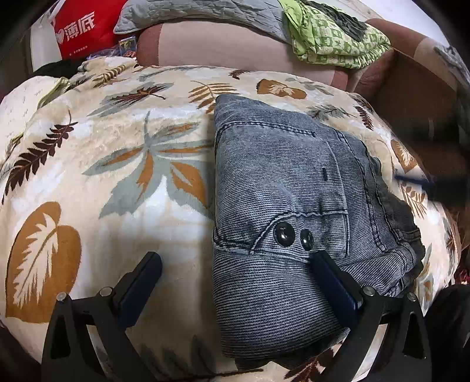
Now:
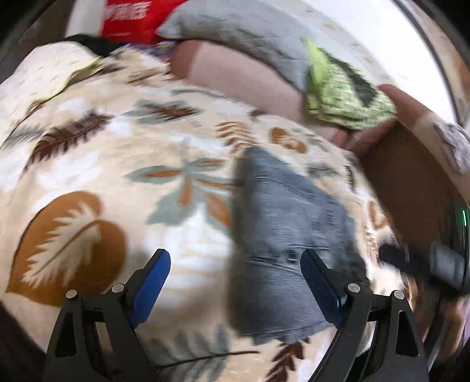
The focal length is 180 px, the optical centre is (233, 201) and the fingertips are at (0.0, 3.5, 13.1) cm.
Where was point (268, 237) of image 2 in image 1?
[244, 206]
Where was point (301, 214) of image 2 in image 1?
[297, 160]
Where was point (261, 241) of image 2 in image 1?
[233, 213]
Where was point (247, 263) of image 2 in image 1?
[217, 250]
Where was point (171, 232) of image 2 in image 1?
[126, 220]
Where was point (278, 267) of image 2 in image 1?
[265, 254]
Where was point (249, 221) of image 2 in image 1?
[218, 185]
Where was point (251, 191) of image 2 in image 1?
[218, 145]
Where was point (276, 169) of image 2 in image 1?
[254, 110]
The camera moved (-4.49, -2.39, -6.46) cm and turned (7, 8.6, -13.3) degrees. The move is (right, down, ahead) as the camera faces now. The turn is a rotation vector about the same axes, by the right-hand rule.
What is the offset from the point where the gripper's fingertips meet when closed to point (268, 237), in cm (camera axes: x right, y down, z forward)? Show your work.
Same point in image 1: (244, 206)
Lens distortion: small
Without the rotation = (244, 206) rotated by (-7, -8.6, 13.3) degrees = (213, 227)
Shift in x = 213 - 268 = -55 px
Pixels from centre = 213 - 233 = -20 px
Depth = (focal length · move right - pixels from centre · move ahead) / shift = (180 · (-4.49) - (-20) · (-6.46)) / (-55) = (-808.2 - 129.2) / (-55) = -937.4 / (-55) = 17.0 cm
Right of the camera = (x - centre x) · depth / focal length = (268 - 233) · 17.0 / 180 = 3.3 cm
Down from the camera = (y - centre y) · depth / focal length = (237 - 201) · 17.0 / 180 = 3.4 cm
Offset = (right, down, depth) - fingertips = (3.3, 3.4, 17.0) - (0.0, 3.5, 13.1) = (3.3, -0.1, 3.9) cm
Would closing now pinch that exact spot? no
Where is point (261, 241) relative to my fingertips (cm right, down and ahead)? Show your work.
Same point in image 1: (233, 213)
Lens distortion: small
Without the rotation = (233, 213) rotated by (-7, -8.6, 13.3) degrees = (200, 232)
Shift in x = 200 - 261 = -61 px
Pixels from centre = 200 - 233 = -33 px
Depth = (focal length · move right - pixels from centre · move ahead) / shift = (180 · (-4.49) - (-33) · (-6.46)) / (-61) = (-808.2 - 213.18) / (-61) = -1021.38 / (-61) = 16.7 cm
Right of the camera = (x - centre x) · depth / focal length = (261 - 233) · 16.7 / 180 = 2.6 cm
Down from the camera = (y - centre y) · depth / focal length = (241 - 201) · 16.7 / 180 = 3.7 cm
Offset = (right, down, depth) - fingertips = (2.6, 3.7, 16.7) - (0.0, 3.5, 13.1) = (2.6, 0.2, 3.6) cm
Would closing now pinch that exact spot? no
